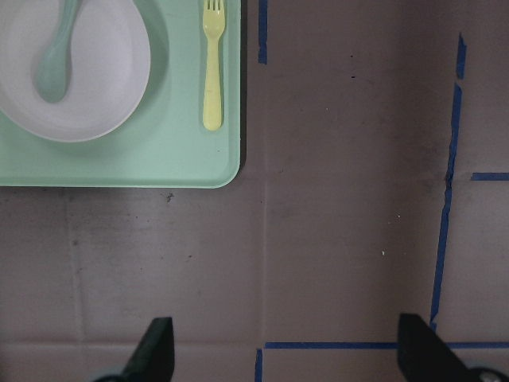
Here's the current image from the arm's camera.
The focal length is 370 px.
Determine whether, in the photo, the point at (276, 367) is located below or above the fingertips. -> In the photo, the point at (276, 367) is below the fingertips.
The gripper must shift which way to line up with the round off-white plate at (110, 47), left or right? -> From what I can see, left.
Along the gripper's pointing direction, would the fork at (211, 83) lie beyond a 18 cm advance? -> Yes
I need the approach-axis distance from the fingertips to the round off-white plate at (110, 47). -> The round off-white plate at (110, 47): 28.8 cm.
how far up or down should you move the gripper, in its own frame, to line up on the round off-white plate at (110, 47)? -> It's 19.7 cm up.
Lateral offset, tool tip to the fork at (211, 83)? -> Probably 6.8 cm to the left.
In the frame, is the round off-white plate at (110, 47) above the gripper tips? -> Yes.
